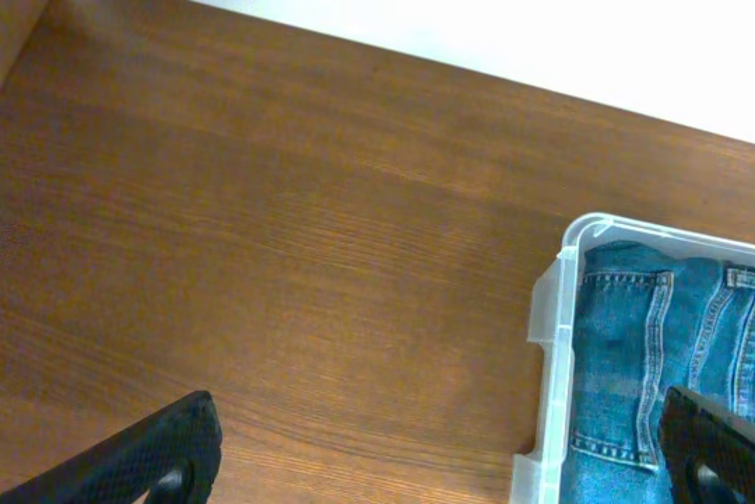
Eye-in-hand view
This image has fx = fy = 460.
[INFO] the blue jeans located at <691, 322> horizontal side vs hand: right
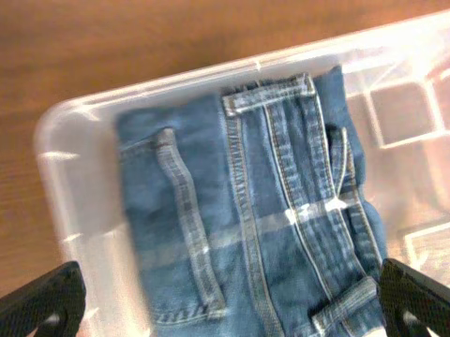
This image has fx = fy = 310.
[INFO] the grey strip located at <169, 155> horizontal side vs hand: left
